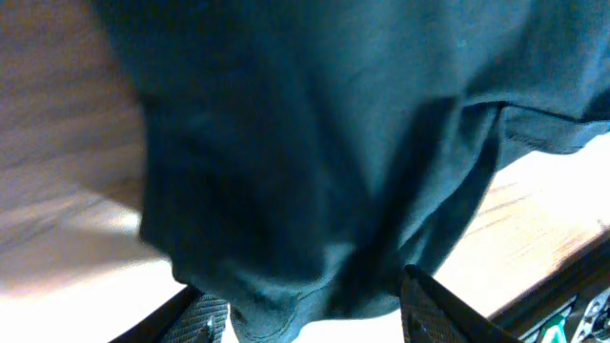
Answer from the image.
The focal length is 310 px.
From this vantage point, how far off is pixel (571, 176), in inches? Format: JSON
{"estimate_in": 8.2}

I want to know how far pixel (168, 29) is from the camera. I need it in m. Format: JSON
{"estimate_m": 0.073}

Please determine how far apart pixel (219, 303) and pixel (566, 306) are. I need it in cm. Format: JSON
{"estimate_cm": 30.3}

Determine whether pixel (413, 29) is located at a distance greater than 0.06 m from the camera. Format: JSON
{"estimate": true}

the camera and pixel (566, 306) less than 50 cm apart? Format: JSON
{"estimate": true}

